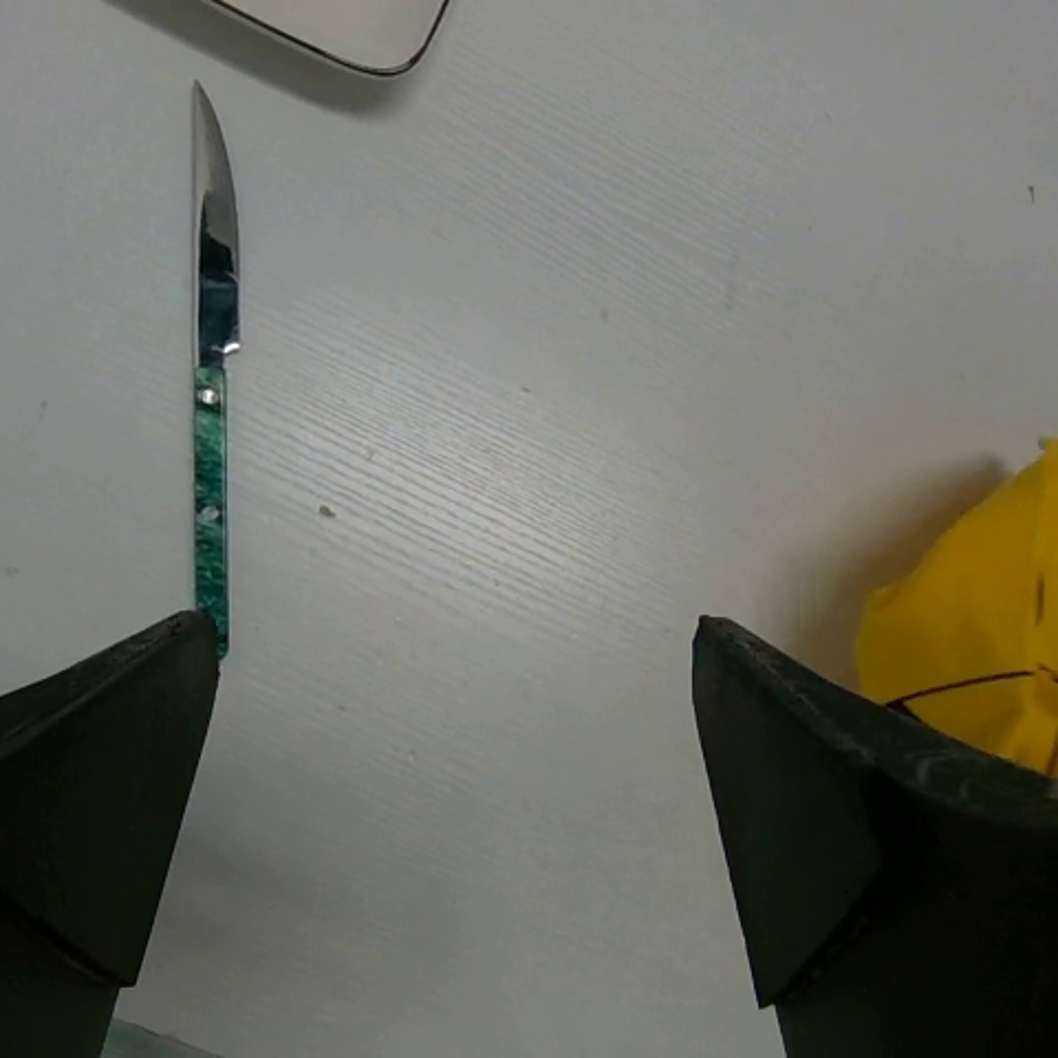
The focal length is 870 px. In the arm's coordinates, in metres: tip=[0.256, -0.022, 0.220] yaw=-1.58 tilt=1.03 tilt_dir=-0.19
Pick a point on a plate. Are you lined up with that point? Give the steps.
Plate: at (378, 38)
Spot straight below the gripper: (324, 638)
Gap right in the image ≈ 0.016 m
Gap up in the image ≈ 0.259 m
Image right, in the arm's axes = (cos(yaw), sin(yaw)) = (cos(-1.58), sin(-1.58)) = (-0.009, -1.000)
Image up, in the arm's axes = (-sin(yaw), cos(yaw)) = (1.000, -0.009)
Move = gap right × image right + gap up × image up = 0.016 × (-0.009, -1.000) + 0.259 × (1.000, -0.009) = (0.259, -0.018) m
New position = tip + move = (0.256, -0.022) + (0.259, -0.018) = (0.515, -0.040) m
Distance to move = √(0.259² + (-0.018)²) = 0.260 m
Lined up (within 0.02 m)? 0.260 ≥ 0.02, so no
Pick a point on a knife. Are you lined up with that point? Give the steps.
Knife: at (217, 219)
Spot straight below the gripper: (324, 638)
Gap right in the image ≈ -0.048 m
Gap up in the image ≈ 0.171 m
Image right, in the arm's axes = (cos(yaw), sin(yaw)) = (cos(-1.58), sin(-1.58)) = (-0.009, -1.000)
Image up, in the arm's axes = (-sin(yaw), cos(yaw)) = (1.000, -0.009)
Move = gap right × image right + gap up × image up = -0.048 × (-0.009, -1.000) + 0.171 × (1.000, -0.009) = (0.171, 0.046) m
New position = tip + move = (0.256, -0.022) + (0.171, 0.046) = (0.427, 0.024) m
Distance to move = √(0.171² + 0.046²) = 0.177 m
Lined up (within 0.02 m)? 0.177 ≥ 0.02, so no
